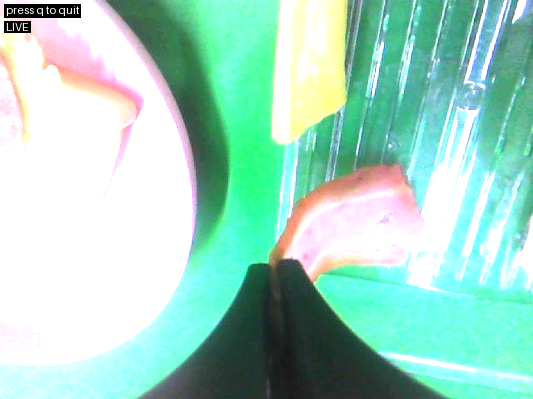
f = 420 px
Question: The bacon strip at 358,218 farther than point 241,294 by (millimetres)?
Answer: 70

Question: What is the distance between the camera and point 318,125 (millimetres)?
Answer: 180

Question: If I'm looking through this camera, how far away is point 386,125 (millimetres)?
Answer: 176

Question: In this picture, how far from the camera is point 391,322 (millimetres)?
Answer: 213

